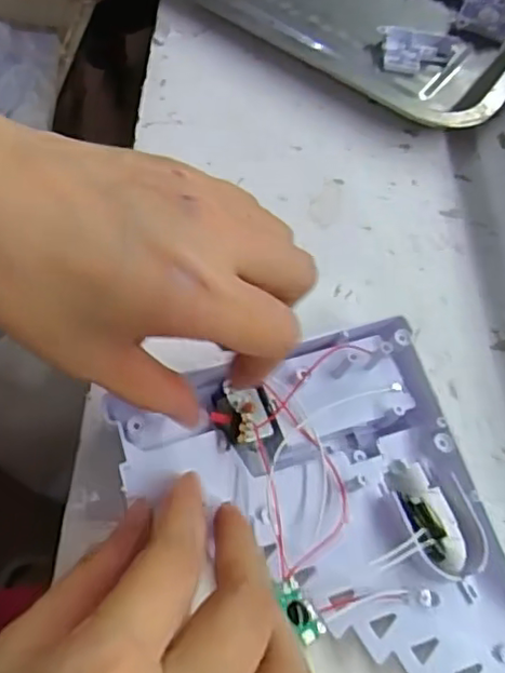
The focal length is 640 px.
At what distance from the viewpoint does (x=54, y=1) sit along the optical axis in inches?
33.96

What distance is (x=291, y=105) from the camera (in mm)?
385

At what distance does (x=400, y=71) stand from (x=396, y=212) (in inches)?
4.67

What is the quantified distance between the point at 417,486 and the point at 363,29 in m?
0.306

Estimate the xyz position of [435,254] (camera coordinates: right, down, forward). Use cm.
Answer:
(9.4, -4.7, 35.6)

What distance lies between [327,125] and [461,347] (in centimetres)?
14.8

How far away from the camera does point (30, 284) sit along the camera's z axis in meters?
0.183

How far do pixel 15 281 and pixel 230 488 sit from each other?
126 mm

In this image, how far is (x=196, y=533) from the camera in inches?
8.66

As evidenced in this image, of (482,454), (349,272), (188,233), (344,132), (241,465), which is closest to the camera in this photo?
(188,233)

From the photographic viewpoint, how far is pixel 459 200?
0.379 m

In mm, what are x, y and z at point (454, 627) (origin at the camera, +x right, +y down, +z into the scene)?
(67, 96, 266)

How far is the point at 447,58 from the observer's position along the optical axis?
1.423ft

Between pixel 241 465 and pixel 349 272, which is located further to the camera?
pixel 349 272

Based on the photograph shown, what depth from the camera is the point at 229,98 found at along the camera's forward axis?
38.3 cm

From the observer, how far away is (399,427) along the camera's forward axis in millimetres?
295

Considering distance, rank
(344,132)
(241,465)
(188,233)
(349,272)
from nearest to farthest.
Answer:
(188,233), (241,465), (349,272), (344,132)

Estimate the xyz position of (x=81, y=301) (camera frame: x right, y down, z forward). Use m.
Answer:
(-0.051, -0.010, 0.187)

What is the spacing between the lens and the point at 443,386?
0.321 m

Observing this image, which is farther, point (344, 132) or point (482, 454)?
point (344, 132)

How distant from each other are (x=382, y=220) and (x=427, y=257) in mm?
30

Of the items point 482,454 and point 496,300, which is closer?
point 482,454

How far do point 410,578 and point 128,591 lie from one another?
0.115 m
